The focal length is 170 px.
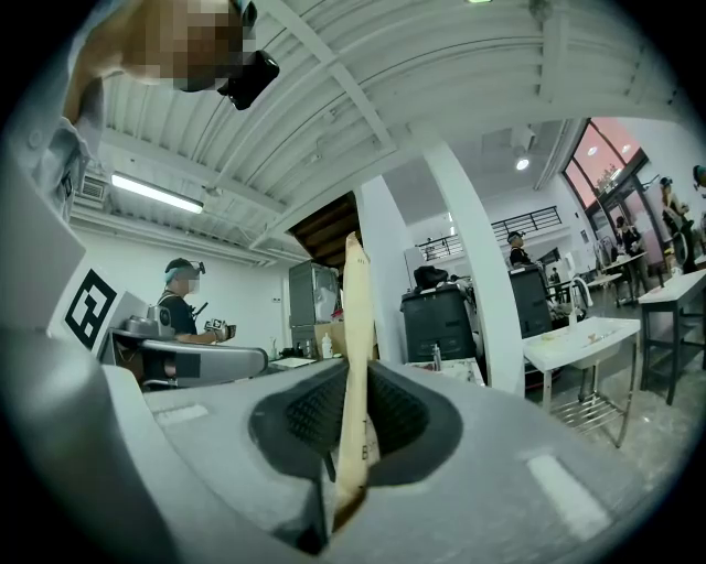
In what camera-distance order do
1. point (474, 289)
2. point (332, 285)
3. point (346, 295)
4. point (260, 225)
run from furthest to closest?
point (260, 225) > point (332, 285) > point (474, 289) > point (346, 295)

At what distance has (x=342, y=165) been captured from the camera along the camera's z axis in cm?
171.3

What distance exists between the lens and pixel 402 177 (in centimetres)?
454.6

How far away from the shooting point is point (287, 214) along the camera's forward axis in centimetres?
217.2

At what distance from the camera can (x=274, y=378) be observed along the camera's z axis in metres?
0.067

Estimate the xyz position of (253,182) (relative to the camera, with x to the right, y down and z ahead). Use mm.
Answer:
(-1317, -1229, 1773)

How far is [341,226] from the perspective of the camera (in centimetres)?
258.1

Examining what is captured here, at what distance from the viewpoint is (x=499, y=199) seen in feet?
16.836

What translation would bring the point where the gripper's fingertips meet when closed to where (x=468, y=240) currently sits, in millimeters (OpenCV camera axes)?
(753, -298, 861)

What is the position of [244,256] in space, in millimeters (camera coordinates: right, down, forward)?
(-2158, -417, 2871)

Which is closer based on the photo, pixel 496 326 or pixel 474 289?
pixel 496 326

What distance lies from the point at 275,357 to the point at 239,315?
196.6cm

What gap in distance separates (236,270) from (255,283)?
48.7 cm

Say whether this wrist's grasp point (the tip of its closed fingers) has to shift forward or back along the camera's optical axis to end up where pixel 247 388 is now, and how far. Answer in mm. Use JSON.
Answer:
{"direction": "back", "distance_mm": 52}

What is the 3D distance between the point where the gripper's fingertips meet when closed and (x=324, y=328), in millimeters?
1485

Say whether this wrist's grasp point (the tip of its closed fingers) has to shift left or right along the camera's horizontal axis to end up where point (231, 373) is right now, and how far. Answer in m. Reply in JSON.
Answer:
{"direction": "left", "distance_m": 0.097}

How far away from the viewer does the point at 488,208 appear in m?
5.414

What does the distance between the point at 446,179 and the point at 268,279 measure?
376.0 centimetres

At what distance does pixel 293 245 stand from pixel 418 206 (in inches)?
198.61

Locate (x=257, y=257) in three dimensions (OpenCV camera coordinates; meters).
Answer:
(-1.956, -0.407, 3.035)

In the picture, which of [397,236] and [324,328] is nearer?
[324,328]

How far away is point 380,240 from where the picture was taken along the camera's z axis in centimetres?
186.6

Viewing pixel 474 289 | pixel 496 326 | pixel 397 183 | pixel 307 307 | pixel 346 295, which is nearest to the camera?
pixel 346 295

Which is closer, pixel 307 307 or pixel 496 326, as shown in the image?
pixel 496 326

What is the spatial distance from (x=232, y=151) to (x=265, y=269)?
2.656 m

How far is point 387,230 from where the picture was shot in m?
2.274

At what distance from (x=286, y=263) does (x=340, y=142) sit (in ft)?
9.678
